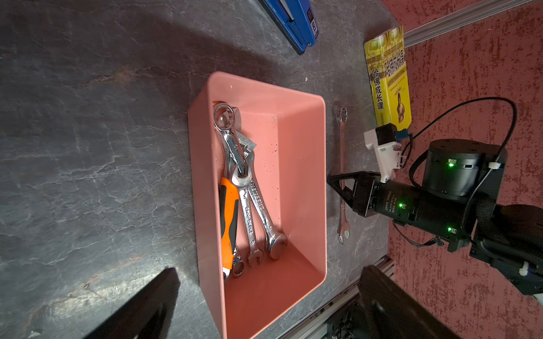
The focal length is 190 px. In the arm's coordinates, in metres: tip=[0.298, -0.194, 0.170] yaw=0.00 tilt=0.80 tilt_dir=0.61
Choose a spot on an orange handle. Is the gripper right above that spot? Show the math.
Orange handle: pixel (229, 194)
Going straight down, the gripper lands at: (178, 210)
Offset right in the picture: about 0.052 m
Offset up in the picture: about 0.014 m
Picture right, in the arm's axes = (cos(yaw), sin(yaw)) = (cos(0.00), sin(0.00)) = (1.000, 0.000)
Picture up, in the arm's axes = (-sin(yaw), cos(yaw)) = (0.000, 1.000)
Move = offset right * picture right + offset up * picture up = 0.052 * (1.000, 0.000) + 0.014 * (0.000, 1.000) = (0.052, 0.014) m
New position = tip + move = (0.298, -0.194) + (0.052, 0.014) = (0.350, -0.180) m
Length of the move = sqrt(0.052^2 + 0.014^2) = 0.054 m
Lined up (within 0.02 m)? 0.054 >= 0.02, so no
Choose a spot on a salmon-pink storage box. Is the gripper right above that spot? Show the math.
Salmon-pink storage box: pixel (283, 114)
Going straight down, the gripper lands at: (178, 210)
Offset right in the picture: about 0.147 m
Offset up in the picture: about 0.118 m
Picture right, in the arm's axes = (cos(yaw), sin(yaw)) = (cos(0.00), sin(0.00)) = (1.000, 0.000)
Picture up, in the arm's axes = (-sin(yaw), cos(yaw)) = (0.000, 1.000)
Move = offset right * picture right + offset up * picture up = 0.147 * (1.000, 0.000) + 0.118 * (0.000, 1.000) = (0.147, 0.118) m
New position = tip + move = (0.298, -0.194) + (0.147, 0.118) = (0.445, -0.076) m
Length of the move = sqrt(0.147^2 + 0.118^2) = 0.189 m
Lined up (within 0.02 m)? 0.189 >= 0.02, so no
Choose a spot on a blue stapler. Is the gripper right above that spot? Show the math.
Blue stapler: pixel (291, 13)
Going straight down, the gripper lands at: (178, 210)
Offset right in the picture: about 0.152 m
Offset up in the picture: about 0.255 m
Picture right, in the arm's axes = (cos(yaw), sin(yaw)) = (cos(0.00), sin(0.00)) = (1.000, 0.000)
Picture up, in the arm's axes = (-sin(yaw), cos(yaw)) = (0.000, 1.000)
Move = offset right * picture right + offset up * picture up = 0.152 * (1.000, 0.000) + 0.255 * (0.000, 1.000) = (0.152, 0.255) m
New position = tip + move = (0.298, -0.194) + (0.152, 0.255) = (0.450, 0.061) m
Length of the move = sqrt(0.152^2 + 0.255^2) = 0.297 m
Lined up (within 0.02 m)? 0.297 >= 0.02, so no
